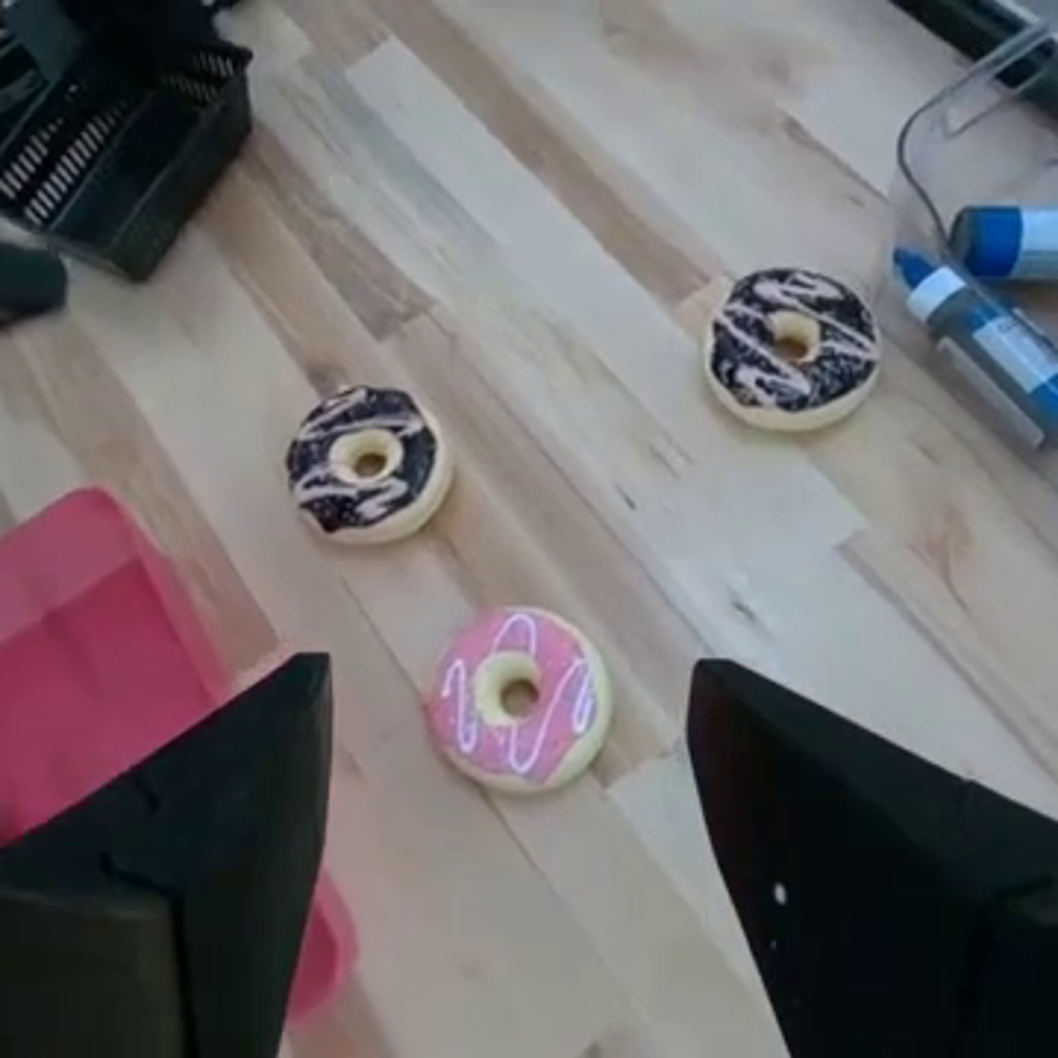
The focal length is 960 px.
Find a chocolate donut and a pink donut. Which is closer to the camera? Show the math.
Chocolate donut: at (792, 354), depth ~ 46.6 cm
Pink donut: at (524, 753), depth ~ 41.2 cm
Compare the depths: 41.2 < 46.6
Answer: pink donut
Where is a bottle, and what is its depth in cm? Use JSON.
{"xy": [1006, 362], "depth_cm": 42.9}
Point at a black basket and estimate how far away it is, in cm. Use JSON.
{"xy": [124, 142], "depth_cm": 60.7}
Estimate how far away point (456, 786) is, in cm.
44.2
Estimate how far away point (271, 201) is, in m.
0.583
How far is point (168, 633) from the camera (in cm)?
49.2
